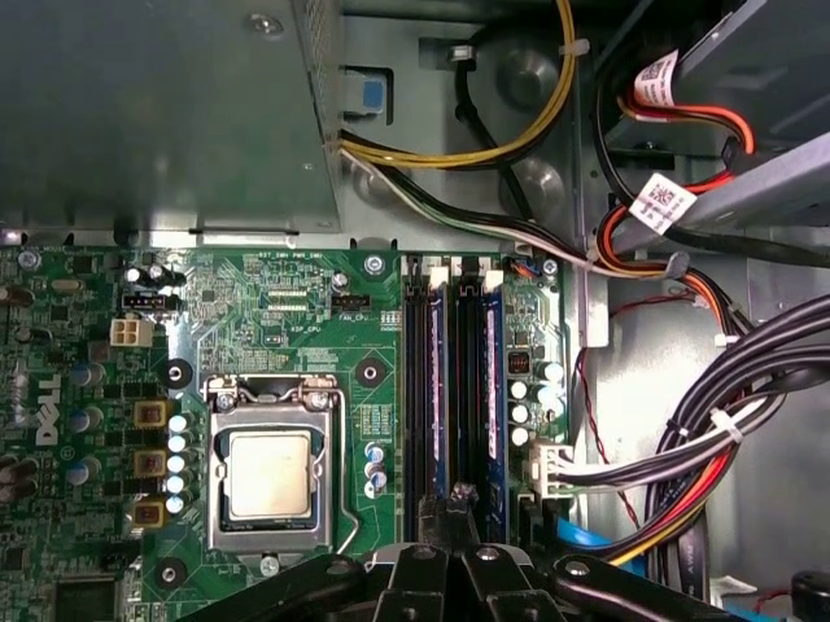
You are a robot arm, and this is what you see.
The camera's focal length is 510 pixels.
The processor is approximately 30 millimeters in width.
The vector from the processor located at (270,476) to the green motherboard located at (261,325) has a length of 58 millimeters.
